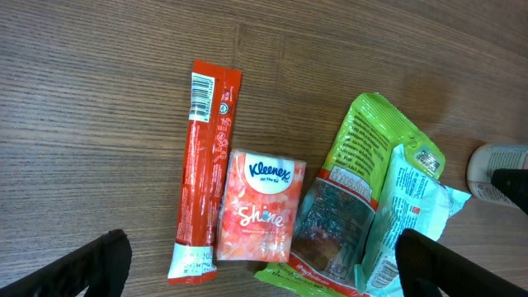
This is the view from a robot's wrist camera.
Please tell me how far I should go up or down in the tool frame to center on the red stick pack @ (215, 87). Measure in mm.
Up by 29 mm.
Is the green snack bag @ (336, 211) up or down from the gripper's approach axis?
Down.
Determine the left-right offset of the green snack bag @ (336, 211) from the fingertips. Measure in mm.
Right by 56 mm.
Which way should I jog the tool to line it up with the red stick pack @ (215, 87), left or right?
Left.
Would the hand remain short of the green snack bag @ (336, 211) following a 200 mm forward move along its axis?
Nope.
